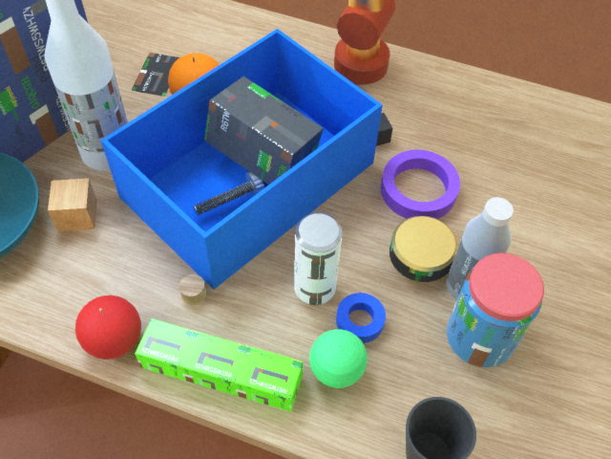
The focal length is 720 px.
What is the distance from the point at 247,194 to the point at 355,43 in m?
0.281

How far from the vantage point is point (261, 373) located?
31.90 inches

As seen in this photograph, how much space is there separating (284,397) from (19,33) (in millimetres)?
548

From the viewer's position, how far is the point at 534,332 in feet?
2.926

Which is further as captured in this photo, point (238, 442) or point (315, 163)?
point (238, 442)

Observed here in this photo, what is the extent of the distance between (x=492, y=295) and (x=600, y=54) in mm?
1629

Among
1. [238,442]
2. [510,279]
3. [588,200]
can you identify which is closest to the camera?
[510,279]

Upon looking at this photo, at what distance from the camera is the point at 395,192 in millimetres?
977

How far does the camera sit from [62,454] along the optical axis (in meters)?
1.448

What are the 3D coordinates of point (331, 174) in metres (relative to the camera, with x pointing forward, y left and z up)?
(0.956, -0.035, 0.073)

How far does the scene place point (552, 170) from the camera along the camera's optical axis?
40.76 inches

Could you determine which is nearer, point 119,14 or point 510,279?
point 510,279

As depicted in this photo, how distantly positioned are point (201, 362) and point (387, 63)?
0.558m

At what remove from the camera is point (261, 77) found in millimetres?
1049

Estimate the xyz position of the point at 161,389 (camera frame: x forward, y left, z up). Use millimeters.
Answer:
(840, 168, -187)

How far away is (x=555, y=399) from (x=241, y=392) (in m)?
0.367

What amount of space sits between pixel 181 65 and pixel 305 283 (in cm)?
38.6

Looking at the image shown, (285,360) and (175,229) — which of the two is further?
(175,229)

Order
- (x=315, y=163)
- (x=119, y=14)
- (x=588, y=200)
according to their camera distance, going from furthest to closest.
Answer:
(x=119, y=14)
(x=588, y=200)
(x=315, y=163)

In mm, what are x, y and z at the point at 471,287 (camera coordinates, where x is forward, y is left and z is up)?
(778, -179, -62)

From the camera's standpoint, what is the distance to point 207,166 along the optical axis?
1021mm

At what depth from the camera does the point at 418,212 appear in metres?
0.965

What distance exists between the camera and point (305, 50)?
0.989m
